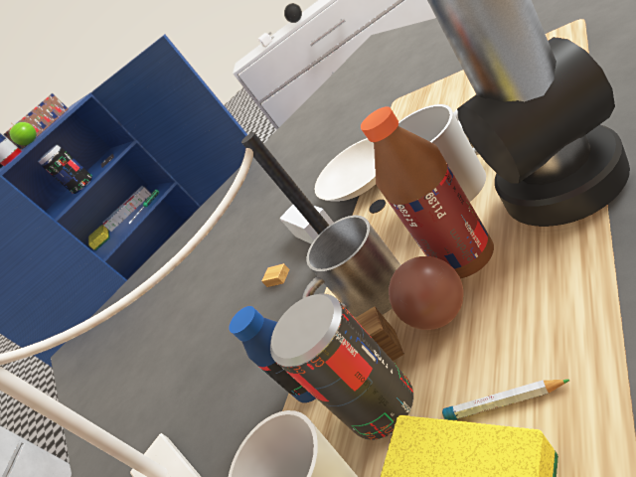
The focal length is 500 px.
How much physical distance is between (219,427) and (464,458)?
1.007 feet

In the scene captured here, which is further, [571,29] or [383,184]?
[571,29]

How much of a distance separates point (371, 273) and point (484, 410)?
16.7 centimetres

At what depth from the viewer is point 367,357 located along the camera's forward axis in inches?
14.89

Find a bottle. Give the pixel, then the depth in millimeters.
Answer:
(426, 195), 430 millimeters

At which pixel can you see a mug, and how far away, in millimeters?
(358, 271), 485 millimeters

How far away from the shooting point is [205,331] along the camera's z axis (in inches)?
27.91

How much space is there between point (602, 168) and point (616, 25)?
1.072 feet

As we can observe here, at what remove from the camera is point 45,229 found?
4.491 feet

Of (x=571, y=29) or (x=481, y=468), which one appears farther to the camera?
(x=571, y=29)

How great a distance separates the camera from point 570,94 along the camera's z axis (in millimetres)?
403

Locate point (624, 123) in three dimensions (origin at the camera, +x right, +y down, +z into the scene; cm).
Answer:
(31.2, -11.7, 50.8)

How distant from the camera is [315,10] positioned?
1802 millimetres

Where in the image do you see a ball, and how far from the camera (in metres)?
(425,292), 0.422 metres

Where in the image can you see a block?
(275, 275)

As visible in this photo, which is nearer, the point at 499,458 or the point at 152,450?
the point at 499,458

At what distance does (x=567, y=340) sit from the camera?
37.9cm

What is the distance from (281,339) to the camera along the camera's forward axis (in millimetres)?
380

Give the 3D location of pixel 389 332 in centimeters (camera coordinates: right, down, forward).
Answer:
(6.5, 8.6, 45.8)

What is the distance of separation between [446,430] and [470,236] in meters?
0.185

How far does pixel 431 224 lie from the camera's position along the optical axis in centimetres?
44.7
